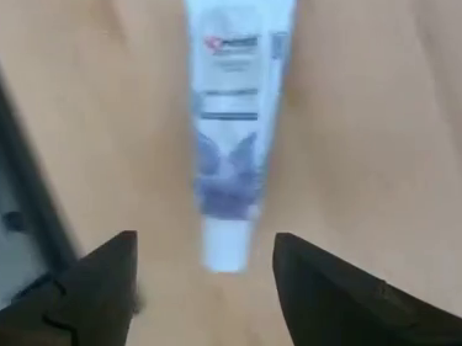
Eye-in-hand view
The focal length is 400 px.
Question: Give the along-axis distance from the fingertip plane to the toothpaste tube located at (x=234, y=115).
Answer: I'd say 0.037 m.

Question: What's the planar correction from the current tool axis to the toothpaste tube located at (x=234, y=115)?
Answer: You'd move 0.009 m right and 0.029 m up.

